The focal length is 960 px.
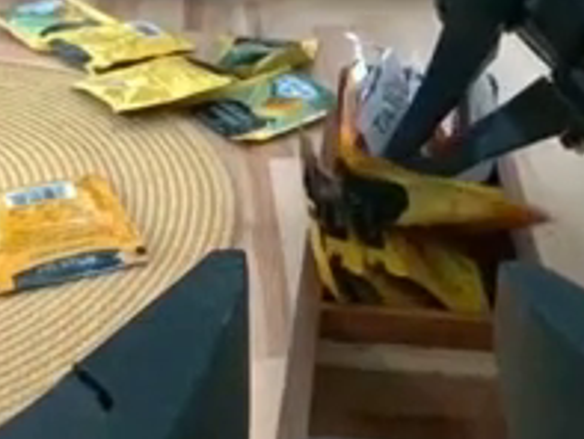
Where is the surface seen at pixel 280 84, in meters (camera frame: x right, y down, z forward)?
(-0.007, -0.079, 0.553)

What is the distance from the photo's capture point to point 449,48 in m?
0.323

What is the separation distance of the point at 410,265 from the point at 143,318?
25.0 cm

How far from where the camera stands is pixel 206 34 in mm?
628

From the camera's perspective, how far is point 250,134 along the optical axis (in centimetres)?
50.2

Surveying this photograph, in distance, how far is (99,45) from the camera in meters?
0.581

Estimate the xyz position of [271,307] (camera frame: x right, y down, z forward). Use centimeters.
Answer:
(-0.8, 3.3, 38.0)

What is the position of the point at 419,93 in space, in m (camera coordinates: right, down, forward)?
(0.044, -0.044, 0.331)

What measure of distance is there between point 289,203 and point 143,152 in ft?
0.277

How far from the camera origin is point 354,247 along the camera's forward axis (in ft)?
1.105

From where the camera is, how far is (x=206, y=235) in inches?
16.66

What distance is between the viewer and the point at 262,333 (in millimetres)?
364

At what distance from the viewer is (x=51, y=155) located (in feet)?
1.564

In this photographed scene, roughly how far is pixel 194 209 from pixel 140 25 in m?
0.216

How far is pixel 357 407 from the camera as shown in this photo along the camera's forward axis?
30.1 centimetres

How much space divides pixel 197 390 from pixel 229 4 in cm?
63.0

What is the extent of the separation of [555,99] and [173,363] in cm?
27.6
